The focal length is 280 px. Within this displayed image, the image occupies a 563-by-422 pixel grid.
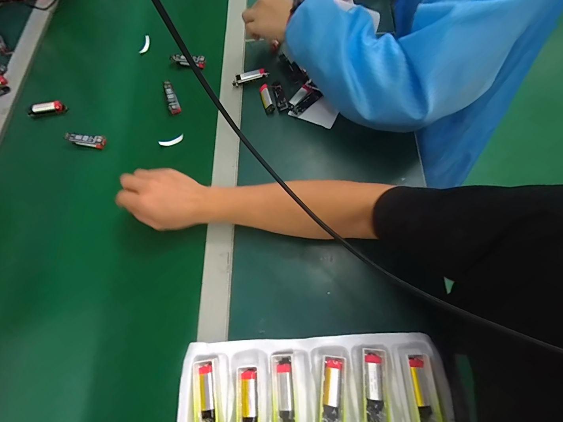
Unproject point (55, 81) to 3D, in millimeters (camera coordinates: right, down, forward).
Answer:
(-661, -380, 813)

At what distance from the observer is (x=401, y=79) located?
0.342 m

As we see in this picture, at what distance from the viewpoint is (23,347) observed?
53.4 centimetres

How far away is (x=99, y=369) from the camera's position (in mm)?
624

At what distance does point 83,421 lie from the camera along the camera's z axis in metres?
0.586

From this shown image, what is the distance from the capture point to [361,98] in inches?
14.97

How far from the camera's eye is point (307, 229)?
1.264 feet

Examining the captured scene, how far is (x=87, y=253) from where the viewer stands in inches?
24.42

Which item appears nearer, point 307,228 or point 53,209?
point 307,228

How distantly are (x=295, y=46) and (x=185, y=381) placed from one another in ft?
1.559

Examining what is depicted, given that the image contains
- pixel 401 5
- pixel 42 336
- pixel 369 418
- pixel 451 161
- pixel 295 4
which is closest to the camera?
pixel 369 418

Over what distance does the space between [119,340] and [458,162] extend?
928 mm

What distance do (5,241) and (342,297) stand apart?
618 millimetres

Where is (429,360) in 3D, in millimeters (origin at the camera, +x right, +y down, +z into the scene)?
(177, 179, 332)

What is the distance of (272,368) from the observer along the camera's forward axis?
1.125 ft

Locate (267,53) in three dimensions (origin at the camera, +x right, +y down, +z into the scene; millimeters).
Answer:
(-27, -310, 545)

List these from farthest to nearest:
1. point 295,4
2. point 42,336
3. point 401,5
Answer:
point 42,336 → point 401,5 → point 295,4

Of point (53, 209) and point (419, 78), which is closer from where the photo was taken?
point (419, 78)

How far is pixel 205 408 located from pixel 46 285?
46.3 centimetres

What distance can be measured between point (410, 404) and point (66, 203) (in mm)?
708

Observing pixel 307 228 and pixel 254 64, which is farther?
pixel 254 64

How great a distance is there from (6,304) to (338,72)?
27.80 inches

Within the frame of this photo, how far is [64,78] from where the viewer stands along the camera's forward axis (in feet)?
2.694
